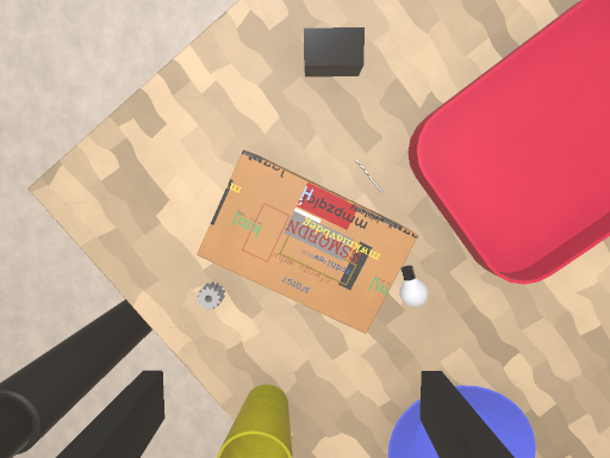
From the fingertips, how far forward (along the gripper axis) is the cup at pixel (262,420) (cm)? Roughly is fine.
26 centimeters more.
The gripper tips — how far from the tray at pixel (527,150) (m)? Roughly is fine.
I estimate 0.42 meters.
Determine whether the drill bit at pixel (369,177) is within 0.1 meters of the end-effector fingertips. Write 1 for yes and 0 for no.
0
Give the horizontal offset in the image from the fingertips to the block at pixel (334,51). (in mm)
Estimate: 32 millimeters to the right.
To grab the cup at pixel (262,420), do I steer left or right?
Left, as far as I can tell.
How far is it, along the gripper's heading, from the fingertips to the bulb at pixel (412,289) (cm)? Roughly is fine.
Roughly 30 centimeters.
